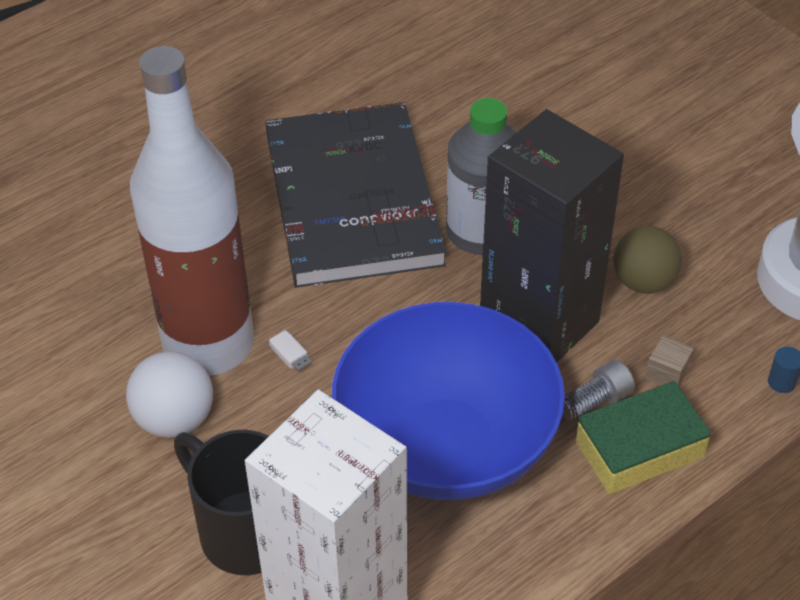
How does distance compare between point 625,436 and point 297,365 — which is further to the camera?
point 297,365

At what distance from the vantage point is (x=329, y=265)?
1.280 meters

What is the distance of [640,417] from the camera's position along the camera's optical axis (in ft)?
3.797

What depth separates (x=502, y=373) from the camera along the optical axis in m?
1.202

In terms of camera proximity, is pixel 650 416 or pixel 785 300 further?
pixel 785 300

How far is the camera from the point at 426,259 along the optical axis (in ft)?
4.248

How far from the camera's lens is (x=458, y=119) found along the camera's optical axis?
1422 millimetres

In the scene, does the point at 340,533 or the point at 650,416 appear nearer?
the point at 340,533

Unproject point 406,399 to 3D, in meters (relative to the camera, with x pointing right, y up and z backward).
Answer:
(0.005, -0.079, -1.204)

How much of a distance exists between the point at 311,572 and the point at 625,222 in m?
0.515

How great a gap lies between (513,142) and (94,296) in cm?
39.7

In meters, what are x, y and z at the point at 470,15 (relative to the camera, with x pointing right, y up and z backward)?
(0.071, 0.285, -1.519)

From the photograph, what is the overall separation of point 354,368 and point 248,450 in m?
0.117

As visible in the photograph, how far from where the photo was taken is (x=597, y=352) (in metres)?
1.241

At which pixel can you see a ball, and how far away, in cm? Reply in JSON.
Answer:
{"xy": [647, 259], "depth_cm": 124.0}

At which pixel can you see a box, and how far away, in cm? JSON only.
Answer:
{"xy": [550, 229], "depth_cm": 111.0}

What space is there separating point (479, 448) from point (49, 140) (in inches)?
20.57

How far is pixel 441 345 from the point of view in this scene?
1212 mm

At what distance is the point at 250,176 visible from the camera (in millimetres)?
1375
